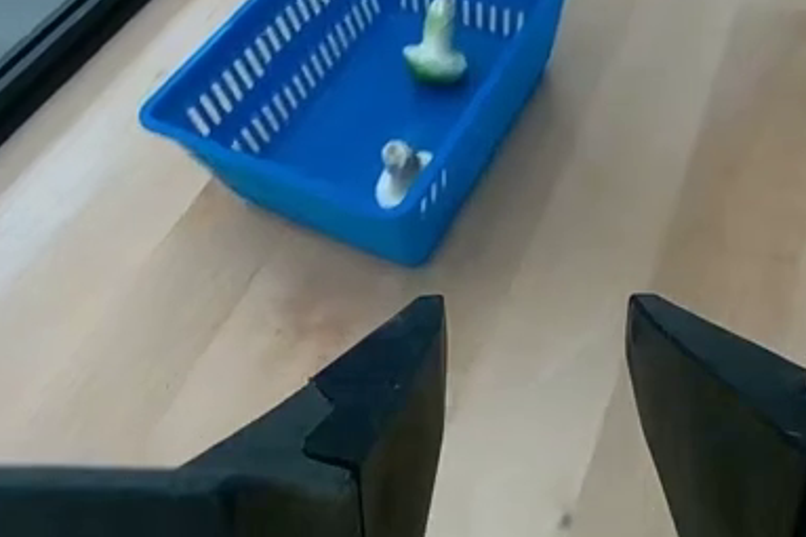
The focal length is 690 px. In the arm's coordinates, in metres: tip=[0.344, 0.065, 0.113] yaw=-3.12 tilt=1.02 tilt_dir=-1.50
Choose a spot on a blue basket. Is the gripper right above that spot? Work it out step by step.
Blue basket: pixel (293, 95)
Going straight down, the gripper lands at: (540, 529)
Offset right in the image ≈ -0.097 m
Offset up in the image ≈ 0.174 m
Image right, in the arm's axes = (cos(yaw), sin(yaw)) = (cos(-3.12), sin(-3.12)) = (-1.000, -0.022)
Image up, in the arm's axes = (-sin(yaw), cos(yaw)) = (0.022, -1.000)
Move = offset right × image right + offset up × image up = -0.097 × (-1.000, -0.022) + 0.174 × (0.022, -1.000) = (0.101, -0.172) m
Goal = tip + move = (0.344, 0.065) + (0.101, -0.172) = (0.445, -0.107) m
Distance to move = √(0.101² + (-0.172)²) = 0.199 m
Lined up (within 0.02 m)? 0.199 ≥ 0.02, so no
